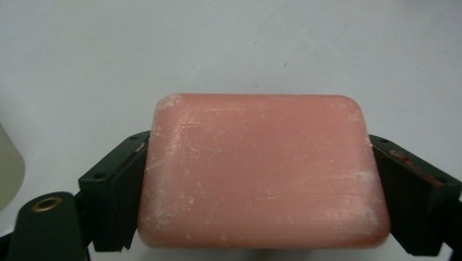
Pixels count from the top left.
[request] To pick up the pink soap bar, how wide is it across (centimeters)?
[reply] 4.8 centimeters
[request] real length of the pink soap bar (centimeters)?
[reply] 7.2 centimeters
